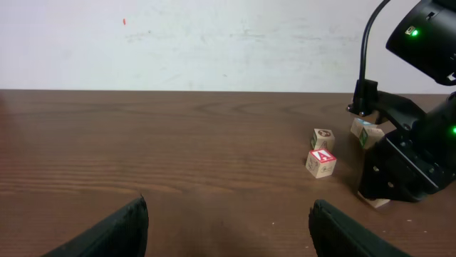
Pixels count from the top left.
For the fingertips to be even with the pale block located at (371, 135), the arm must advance 10.9 in.
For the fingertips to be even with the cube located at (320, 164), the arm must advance 8.0 in.
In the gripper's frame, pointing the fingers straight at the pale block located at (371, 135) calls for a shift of 9.5 in right and 4.3 in down.
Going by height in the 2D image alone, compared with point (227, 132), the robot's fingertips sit lower.
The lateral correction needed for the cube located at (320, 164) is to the right.
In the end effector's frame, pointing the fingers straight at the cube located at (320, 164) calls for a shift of 5.1 in right and 4.6 in down.
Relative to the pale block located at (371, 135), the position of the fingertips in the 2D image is lower.
